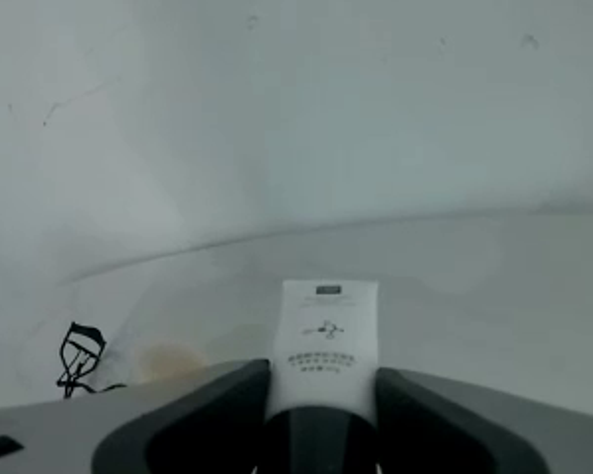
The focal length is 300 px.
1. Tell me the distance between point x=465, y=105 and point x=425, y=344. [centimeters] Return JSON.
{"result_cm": 15.2}
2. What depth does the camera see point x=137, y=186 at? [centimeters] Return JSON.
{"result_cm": 27.3}
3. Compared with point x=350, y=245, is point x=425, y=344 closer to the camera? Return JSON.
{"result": true}
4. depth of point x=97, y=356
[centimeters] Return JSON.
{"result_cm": 20.7}
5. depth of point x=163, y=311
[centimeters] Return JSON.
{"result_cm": 23.2}
